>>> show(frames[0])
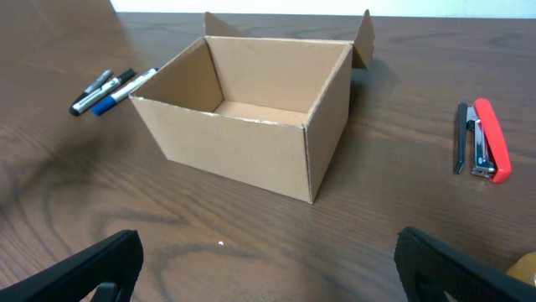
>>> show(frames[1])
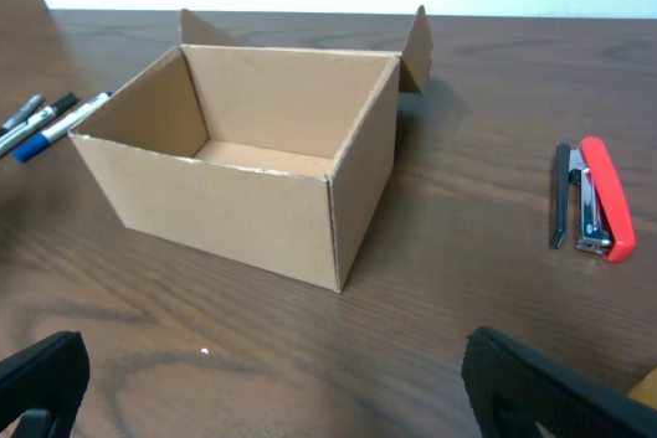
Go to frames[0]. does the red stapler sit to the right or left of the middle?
Right
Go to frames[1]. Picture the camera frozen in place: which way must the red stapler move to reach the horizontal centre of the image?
Left
